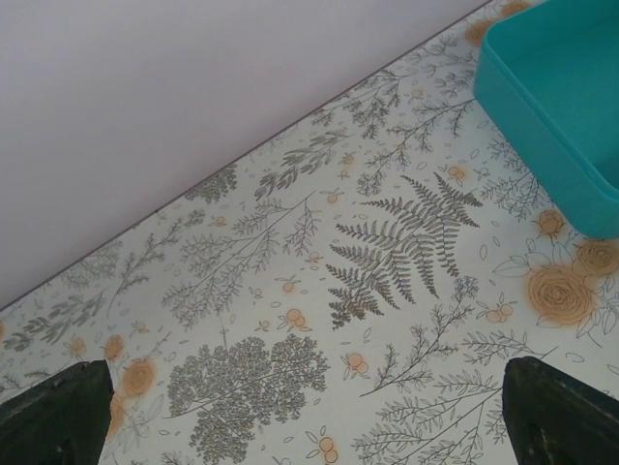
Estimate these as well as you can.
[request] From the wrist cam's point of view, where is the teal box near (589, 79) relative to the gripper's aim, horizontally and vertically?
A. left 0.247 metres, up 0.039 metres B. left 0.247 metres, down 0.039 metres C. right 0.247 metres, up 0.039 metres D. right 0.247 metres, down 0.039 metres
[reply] C
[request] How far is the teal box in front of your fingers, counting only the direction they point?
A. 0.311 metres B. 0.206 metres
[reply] A
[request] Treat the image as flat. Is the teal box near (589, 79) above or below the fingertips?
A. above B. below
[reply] A
